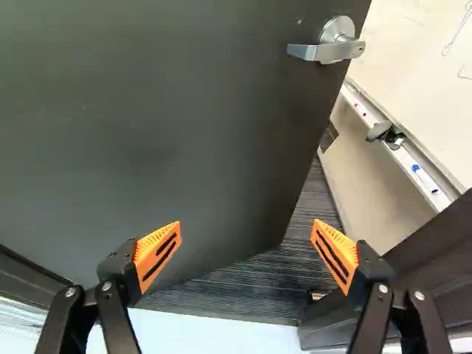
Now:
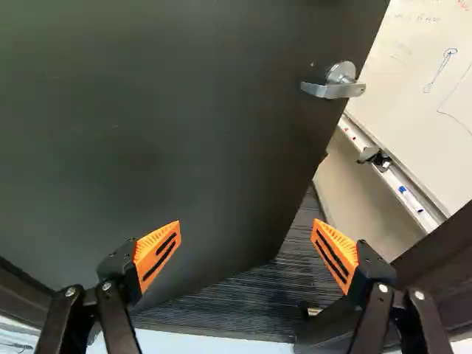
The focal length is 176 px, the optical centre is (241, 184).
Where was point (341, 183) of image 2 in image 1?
[351, 164]
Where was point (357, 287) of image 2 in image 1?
on the gripper
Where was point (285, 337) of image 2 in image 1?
[290, 320]
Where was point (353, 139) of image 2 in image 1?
[363, 115]
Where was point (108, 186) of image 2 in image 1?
[90, 175]
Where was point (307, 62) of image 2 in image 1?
[294, 19]
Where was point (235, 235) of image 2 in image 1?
[234, 221]
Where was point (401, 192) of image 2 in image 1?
[414, 171]
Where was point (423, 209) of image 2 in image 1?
[438, 189]
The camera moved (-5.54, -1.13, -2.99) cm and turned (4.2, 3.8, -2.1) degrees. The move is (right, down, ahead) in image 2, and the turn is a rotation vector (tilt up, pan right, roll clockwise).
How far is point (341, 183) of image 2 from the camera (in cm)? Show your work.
Same point in image 1: (351, 164)
Lens distortion: small
Corrected for the turn = (351, 164) rotated by (-4.2, -3.8, 2.1) degrees = (335, 181)
Disparity in x = 335 - 341 = -6 px, too small to triangulate
Estimated depth ≈ 126.9 cm
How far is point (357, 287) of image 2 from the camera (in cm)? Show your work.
Same point in image 1: it moves with the camera, so can't triangulate
Estimated depth ≈ 11.2 cm
